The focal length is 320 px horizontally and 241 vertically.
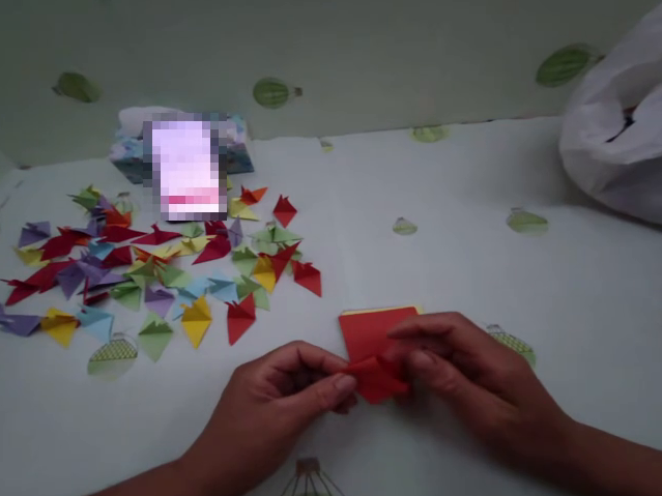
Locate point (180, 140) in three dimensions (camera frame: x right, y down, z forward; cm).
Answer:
(-18.4, -17.2, 38.7)

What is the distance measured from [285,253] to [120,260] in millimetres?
189

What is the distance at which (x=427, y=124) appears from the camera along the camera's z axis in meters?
0.536

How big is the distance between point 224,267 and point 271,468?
9.13 inches

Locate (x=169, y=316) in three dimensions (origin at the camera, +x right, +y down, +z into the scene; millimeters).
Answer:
(-160, 89, 301)

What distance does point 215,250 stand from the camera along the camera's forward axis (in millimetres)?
356

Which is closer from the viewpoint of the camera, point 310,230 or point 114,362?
point 114,362

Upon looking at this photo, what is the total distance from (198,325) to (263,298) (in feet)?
0.228

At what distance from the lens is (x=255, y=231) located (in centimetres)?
37.9

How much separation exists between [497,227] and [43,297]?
0.505m

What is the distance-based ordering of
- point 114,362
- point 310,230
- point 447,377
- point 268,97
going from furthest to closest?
1. point 268,97
2. point 310,230
3. point 114,362
4. point 447,377

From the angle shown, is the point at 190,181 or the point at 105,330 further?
the point at 190,181

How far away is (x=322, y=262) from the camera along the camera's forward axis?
0.343 meters

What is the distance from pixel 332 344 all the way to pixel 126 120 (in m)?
0.437

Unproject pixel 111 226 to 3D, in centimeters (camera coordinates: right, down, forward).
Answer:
(-27.1, -3.4, 37.7)

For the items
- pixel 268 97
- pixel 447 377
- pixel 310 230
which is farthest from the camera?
pixel 268 97

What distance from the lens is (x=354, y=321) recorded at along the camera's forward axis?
0.285 meters

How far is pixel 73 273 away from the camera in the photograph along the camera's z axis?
0.322m

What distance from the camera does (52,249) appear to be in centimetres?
35.6

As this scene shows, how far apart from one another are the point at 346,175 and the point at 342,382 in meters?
0.349

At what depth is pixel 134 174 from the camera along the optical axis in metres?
0.428

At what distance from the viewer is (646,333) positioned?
295mm

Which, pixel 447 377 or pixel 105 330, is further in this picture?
pixel 105 330
